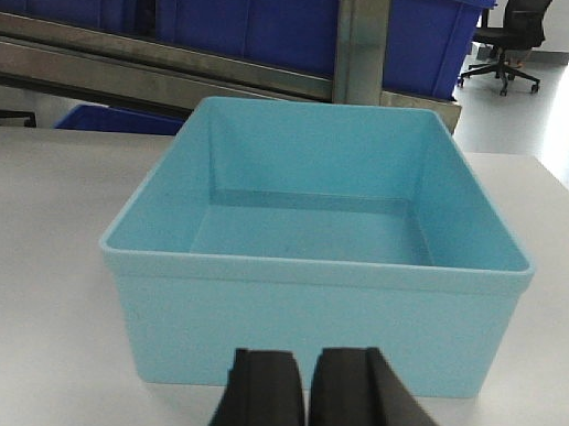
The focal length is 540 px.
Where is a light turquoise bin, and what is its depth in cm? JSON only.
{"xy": [315, 310], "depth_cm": 32.0}
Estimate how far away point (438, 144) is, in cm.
51.9
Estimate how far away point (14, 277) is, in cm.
44.5
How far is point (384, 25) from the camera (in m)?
0.656
